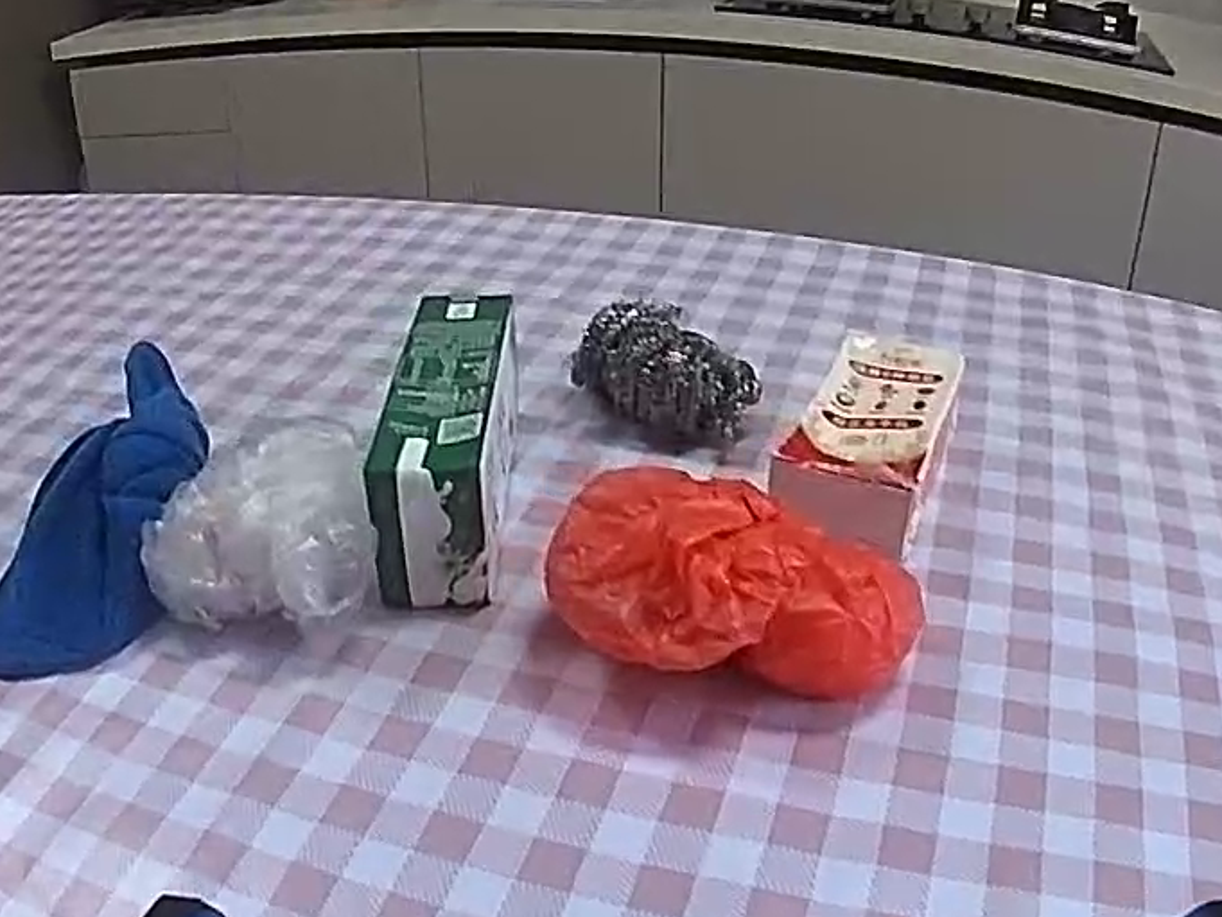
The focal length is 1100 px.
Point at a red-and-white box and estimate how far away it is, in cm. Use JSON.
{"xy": [864, 456], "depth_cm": 36.9}
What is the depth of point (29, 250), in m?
0.634
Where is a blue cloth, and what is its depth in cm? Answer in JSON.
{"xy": [76, 602], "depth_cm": 32.9}
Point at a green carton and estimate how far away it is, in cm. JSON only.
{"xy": [435, 472], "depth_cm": 32.0}
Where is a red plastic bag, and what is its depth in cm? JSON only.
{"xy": [673, 569], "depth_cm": 29.6}
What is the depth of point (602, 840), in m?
0.280
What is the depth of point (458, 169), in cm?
178.8
